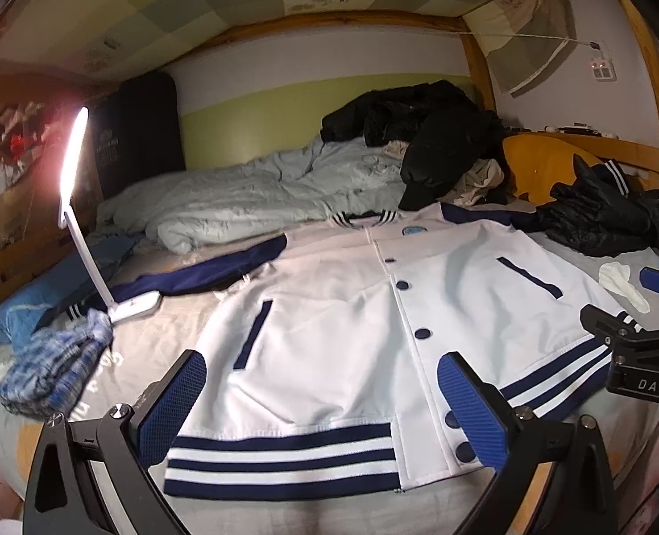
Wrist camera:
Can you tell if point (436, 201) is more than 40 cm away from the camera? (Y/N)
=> Y
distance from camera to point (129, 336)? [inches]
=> About 14.3 in from the camera.
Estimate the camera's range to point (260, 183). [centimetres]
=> Looks like 100.1 cm.
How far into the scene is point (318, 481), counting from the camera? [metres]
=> Estimated at 0.154 m.
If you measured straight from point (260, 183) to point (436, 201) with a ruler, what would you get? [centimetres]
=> Around 64.4 cm.
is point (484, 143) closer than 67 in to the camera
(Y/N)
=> Y
